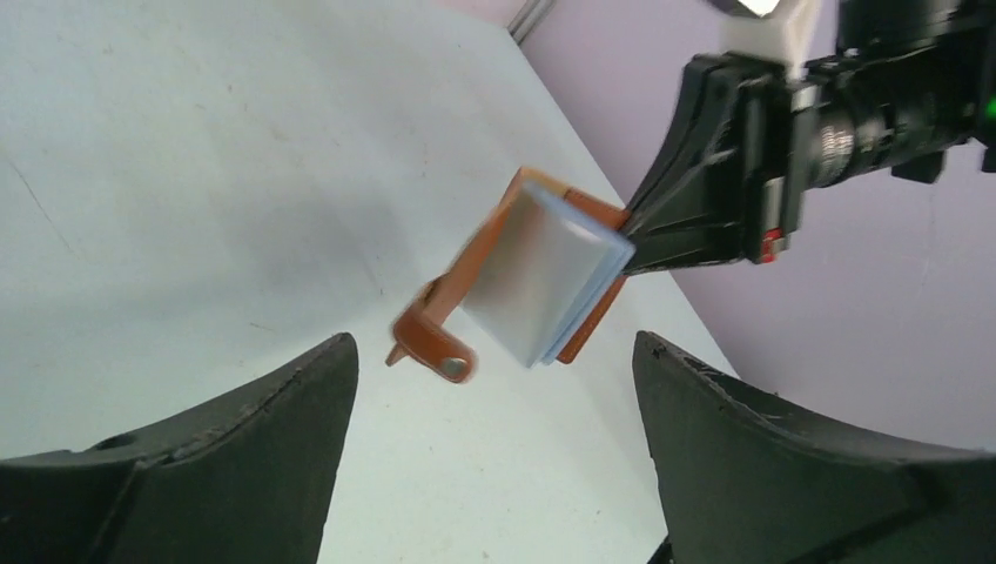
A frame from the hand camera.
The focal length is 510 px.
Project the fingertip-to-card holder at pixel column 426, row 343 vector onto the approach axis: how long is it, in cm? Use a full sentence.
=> The approach depth from the fingertips to the card holder at pixel column 426, row 343 is about 3.9 cm.
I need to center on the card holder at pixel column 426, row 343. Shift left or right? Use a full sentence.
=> The card holder at pixel column 426, row 343 is positioned to the gripper's left.
